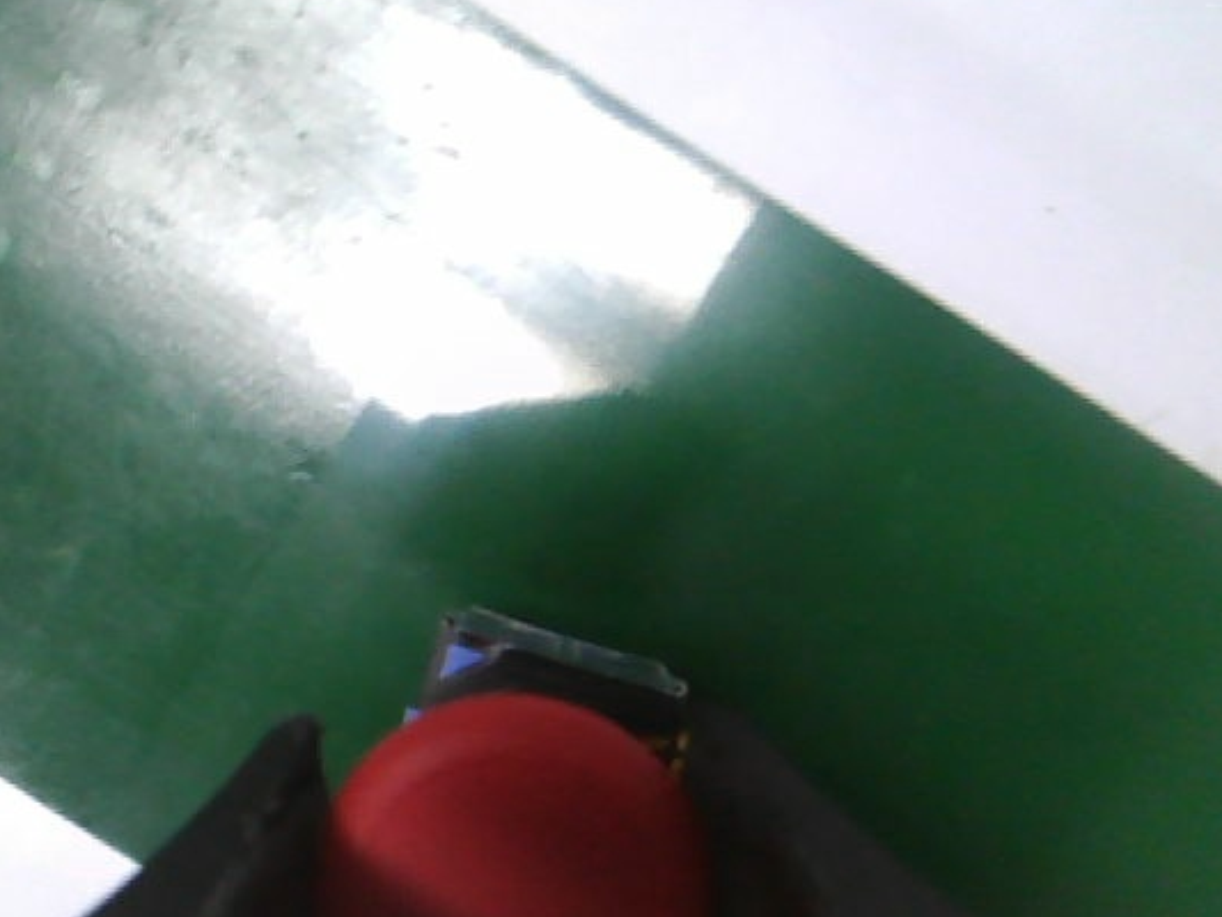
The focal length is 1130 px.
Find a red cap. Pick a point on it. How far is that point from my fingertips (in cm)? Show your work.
Where the fingertips would meet: pixel (531, 803), depth: about 11.7 cm
Red cap: pixel (514, 876), depth: about 9.0 cm
Forward = object depth - fingertip depth = 9.0 - 11.7 = -2.7 cm
Right of the fingertips: about -0.2 cm
Down from the fingertips: about -0.1 cm
Distance = sqrt(forward^2 + right^2 + down^2) = sqrt((-2.7)^2 + (-0.2)^2 + (-0.1)^2) = 2.7 cm
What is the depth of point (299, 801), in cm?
9.6
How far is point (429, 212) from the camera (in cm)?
18.2
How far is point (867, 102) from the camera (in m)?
0.253
